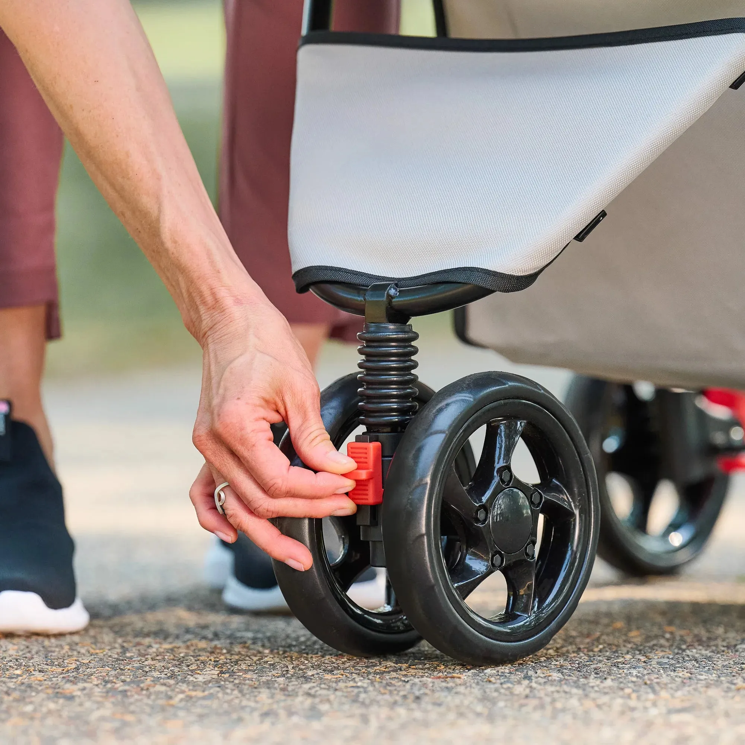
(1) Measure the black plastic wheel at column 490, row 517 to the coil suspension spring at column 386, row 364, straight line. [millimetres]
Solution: 105 mm
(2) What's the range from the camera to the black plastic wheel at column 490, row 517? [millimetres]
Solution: 908 mm
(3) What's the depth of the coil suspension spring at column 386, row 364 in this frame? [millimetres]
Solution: 910 mm
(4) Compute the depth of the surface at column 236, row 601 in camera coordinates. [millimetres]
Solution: 1171 mm
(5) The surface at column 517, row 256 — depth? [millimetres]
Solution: 897 mm
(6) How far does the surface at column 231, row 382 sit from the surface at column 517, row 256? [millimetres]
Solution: 175 mm
